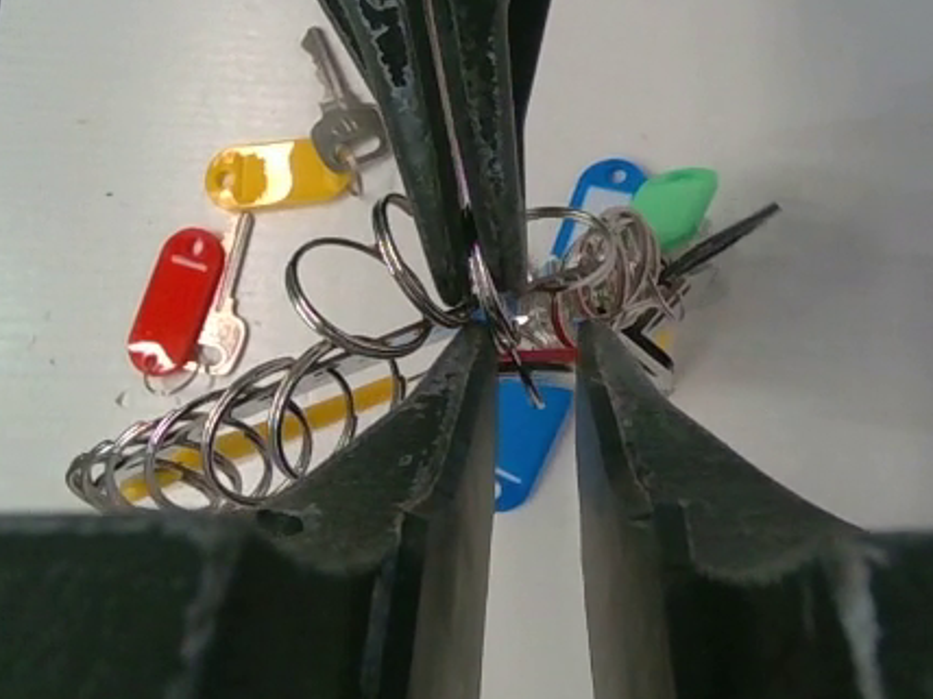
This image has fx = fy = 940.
Which way, left or right in the image, would the green tag seen at (676, 192) be shoved if the blue tag seen at (528, 421) were pushed straight into it? Answer in JSON. Answer: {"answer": "right"}
Which way does the red tag seen at (188, 268) travel if it's shoved outward, away from the photo's middle, right or left? Answer in JSON. Answer: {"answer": "left"}
If a robot wrongly reported which side of the yellow-tagged key seen at (264, 175) the blue tag seen at (528, 421) is on, what did it report, left or right? Answer in JSON. Answer: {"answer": "left"}
Printed on a clear overhead transparency and flipped over, which side of the red tag seen at (188, 268) would the green tag seen at (676, 192) show up on, left or right? Answer in JSON. Answer: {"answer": "left"}
